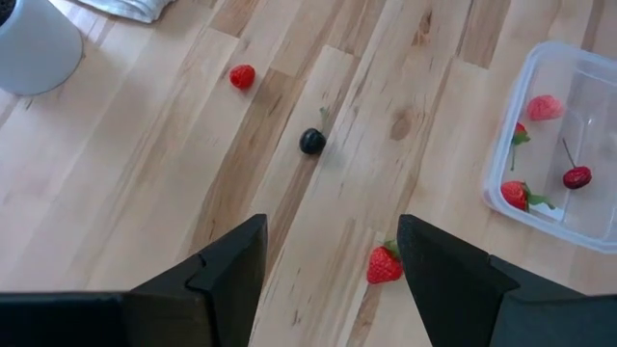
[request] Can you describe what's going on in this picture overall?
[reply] A gripper with two black fingers is held over a light wooden surface with a few pieces of fruit scattered on it. On the right, a clear plastic container holds more fruit. Part of a pale pot and a bit of cloth show in the upper left corner.
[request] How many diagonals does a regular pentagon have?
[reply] A regular pentagon has five diagonals.
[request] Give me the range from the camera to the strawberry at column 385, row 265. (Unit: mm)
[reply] ~269 millimetres
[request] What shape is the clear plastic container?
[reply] It looks rectangular with rounded corners.
